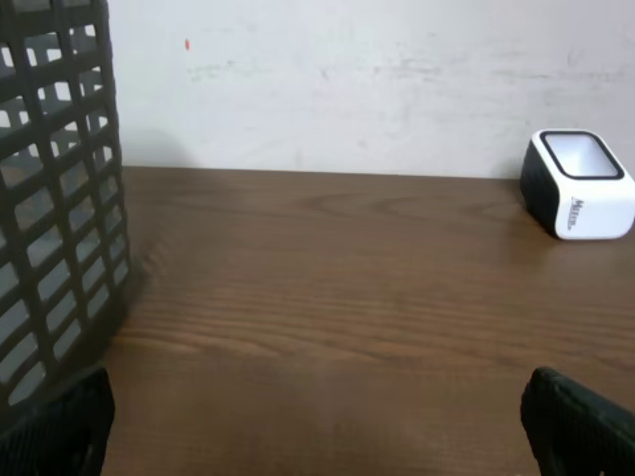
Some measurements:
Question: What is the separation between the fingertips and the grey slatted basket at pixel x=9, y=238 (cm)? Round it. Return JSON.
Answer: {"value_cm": 18}

